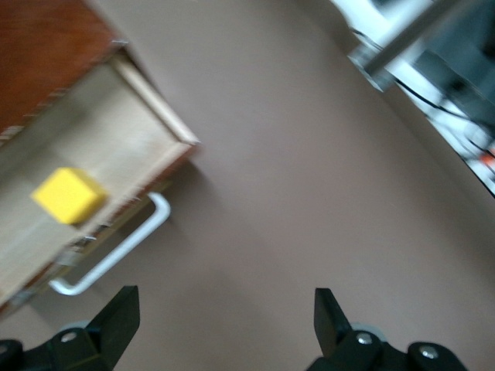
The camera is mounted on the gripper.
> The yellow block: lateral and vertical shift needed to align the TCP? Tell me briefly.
It needs 19.0 centimeters left and 2.8 centimeters up.
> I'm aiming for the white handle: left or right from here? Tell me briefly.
That's left.
